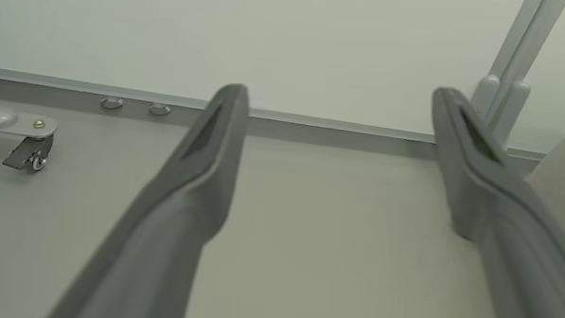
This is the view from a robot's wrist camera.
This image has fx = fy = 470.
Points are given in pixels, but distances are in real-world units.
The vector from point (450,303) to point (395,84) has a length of 0.37 metres.
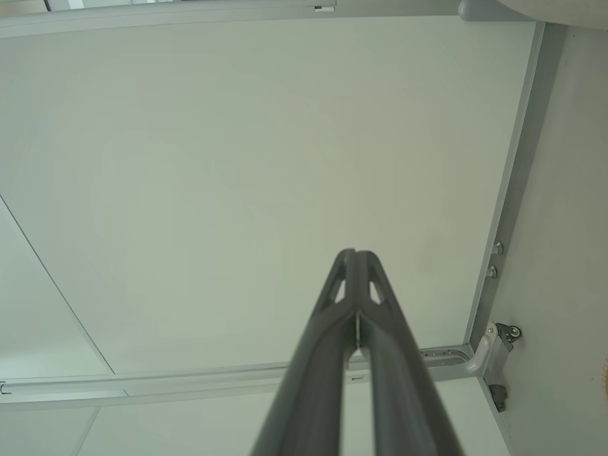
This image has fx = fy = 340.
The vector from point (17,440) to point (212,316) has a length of 0.69 metres.
